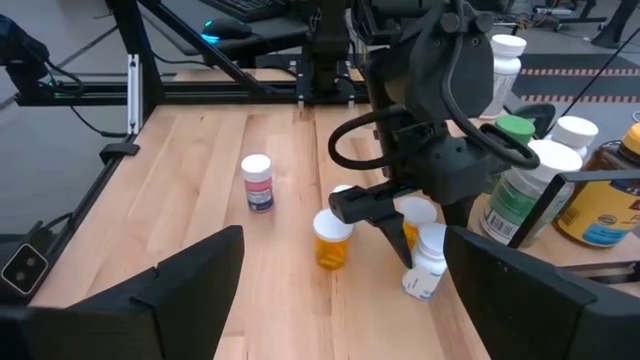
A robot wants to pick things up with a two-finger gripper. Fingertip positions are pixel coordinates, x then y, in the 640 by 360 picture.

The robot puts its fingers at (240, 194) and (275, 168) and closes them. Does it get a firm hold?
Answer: Yes

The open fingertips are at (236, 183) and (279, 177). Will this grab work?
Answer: Yes

